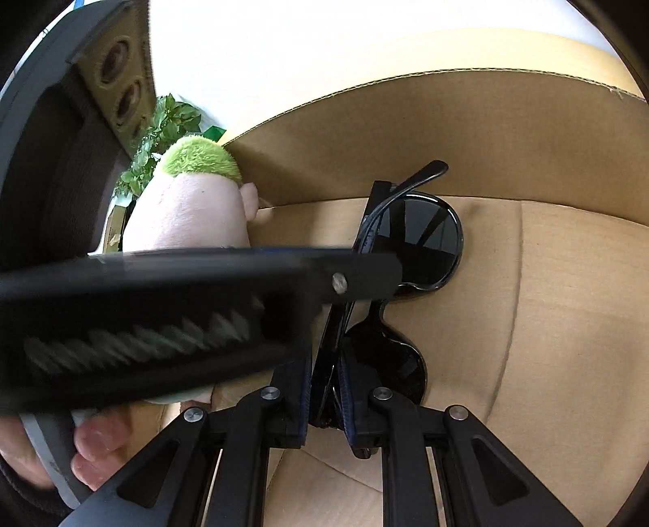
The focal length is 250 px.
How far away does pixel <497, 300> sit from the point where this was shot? ~10.4 cm
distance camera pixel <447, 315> ~11.8 cm
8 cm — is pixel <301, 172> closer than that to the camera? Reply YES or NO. NO
